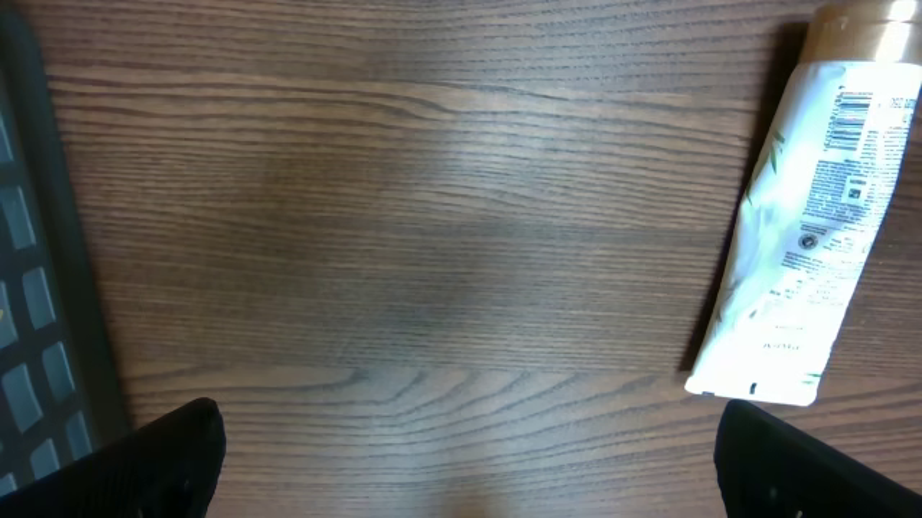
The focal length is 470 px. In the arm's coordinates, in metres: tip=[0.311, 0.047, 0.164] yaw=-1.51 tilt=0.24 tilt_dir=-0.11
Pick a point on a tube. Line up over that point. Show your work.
Tube: at (814, 202)
Spot straight below the gripper: (448, 253)
Gap right in the picture ≈ 0.184 m
Gap up in the picture ≈ 0.034 m
Picture right, in the arm's axes = (cos(yaw), sin(yaw)) = (cos(-1.51), sin(-1.51)) = (0.061, -0.998)
Picture up, in the arm's axes = (-sin(yaw), cos(yaw)) = (0.998, 0.061)
Move = gap right × picture right + gap up × picture up = 0.184 × (0.061, -0.998) + 0.034 × (0.998, 0.061) = (0.045, -0.182) m
Target = tip + move = (0.311, 0.047) + (0.045, -0.182) = (0.356, -0.135) m
Distance to move = √(0.045² + (-0.182)²) = 0.187 m
Lined up to begin with (within 0.02 m)? 0.187 ≥ 0.02, so no
